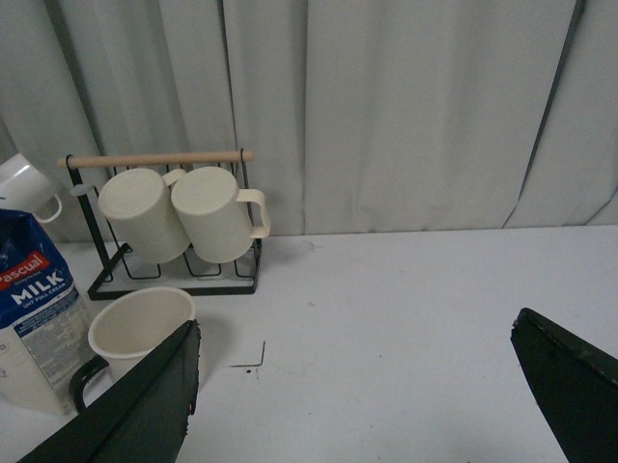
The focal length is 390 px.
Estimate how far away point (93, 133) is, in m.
0.539
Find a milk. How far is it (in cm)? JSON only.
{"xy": [34, 309], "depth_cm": 32.2}
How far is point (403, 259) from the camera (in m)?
0.587
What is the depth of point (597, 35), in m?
0.461
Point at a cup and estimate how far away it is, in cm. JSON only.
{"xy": [136, 329], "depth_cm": 40.0}
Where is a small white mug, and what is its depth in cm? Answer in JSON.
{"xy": [24, 188], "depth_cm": 48.4}
